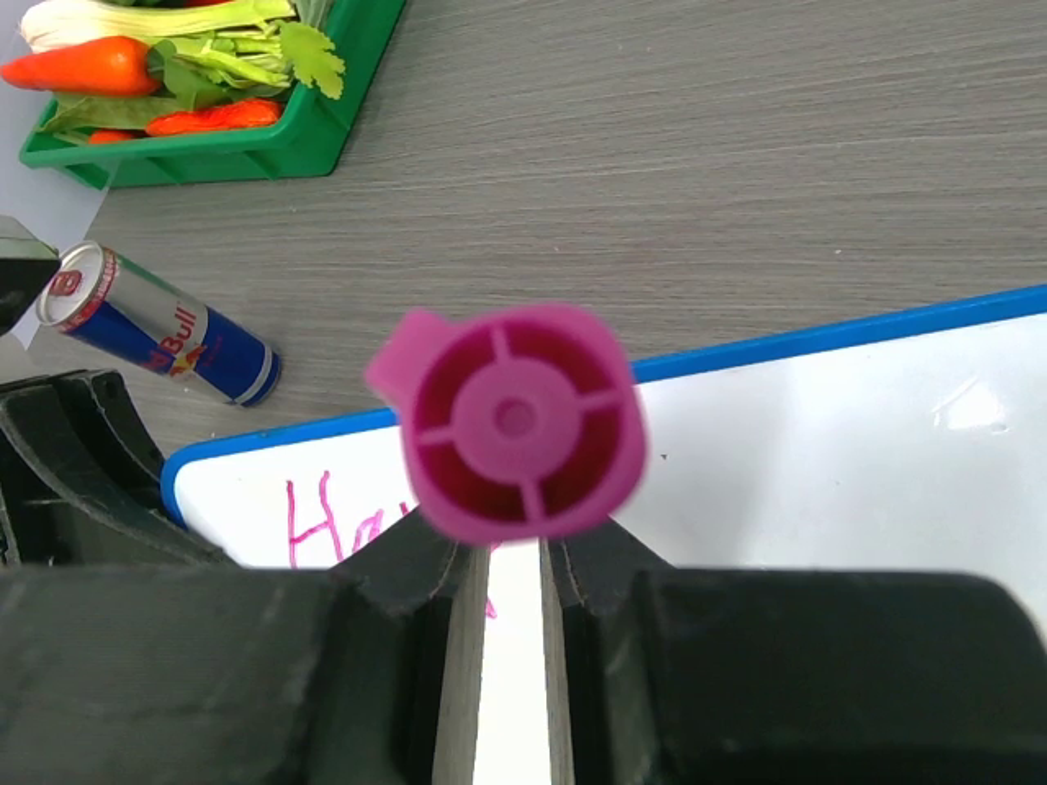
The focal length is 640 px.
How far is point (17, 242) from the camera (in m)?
0.218
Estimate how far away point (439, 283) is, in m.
0.410
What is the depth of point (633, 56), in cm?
41.2
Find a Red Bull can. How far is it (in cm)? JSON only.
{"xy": [103, 301], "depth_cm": 33.2}
